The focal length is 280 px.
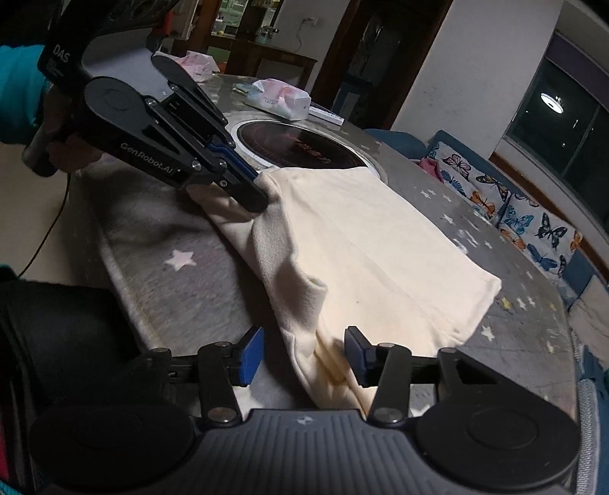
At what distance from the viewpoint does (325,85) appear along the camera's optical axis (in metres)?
2.281

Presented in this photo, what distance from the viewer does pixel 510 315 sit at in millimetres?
307

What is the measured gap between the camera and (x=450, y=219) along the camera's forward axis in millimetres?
458

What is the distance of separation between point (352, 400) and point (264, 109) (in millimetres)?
575

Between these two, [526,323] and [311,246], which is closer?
[311,246]

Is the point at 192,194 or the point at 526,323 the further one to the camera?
the point at 526,323

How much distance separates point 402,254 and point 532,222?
176.6 centimetres

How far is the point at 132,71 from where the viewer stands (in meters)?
0.123

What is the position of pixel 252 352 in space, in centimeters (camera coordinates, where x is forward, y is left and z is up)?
(10.8, 2.0, -3.5)

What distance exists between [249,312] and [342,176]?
0.881 ft

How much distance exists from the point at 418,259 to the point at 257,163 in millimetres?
233

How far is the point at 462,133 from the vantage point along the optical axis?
5.534 ft

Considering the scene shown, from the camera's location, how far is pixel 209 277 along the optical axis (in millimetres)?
197

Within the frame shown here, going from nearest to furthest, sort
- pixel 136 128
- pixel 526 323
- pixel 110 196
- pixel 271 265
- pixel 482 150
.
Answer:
pixel 136 128 → pixel 271 265 → pixel 110 196 → pixel 526 323 → pixel 482 150

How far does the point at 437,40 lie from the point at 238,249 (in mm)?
2333

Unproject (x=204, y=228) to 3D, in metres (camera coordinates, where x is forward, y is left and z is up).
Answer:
(0.230, 0.084, 0.030)

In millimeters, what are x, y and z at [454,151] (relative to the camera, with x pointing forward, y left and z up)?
(1631, -1027, 765)

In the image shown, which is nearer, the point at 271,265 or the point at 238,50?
the point at 271,265

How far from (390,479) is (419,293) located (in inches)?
9.18

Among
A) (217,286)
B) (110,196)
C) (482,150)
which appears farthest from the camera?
(482,150)

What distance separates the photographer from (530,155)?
65.64 inches

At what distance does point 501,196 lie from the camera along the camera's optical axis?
1.489 metres

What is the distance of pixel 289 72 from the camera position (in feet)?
7.529
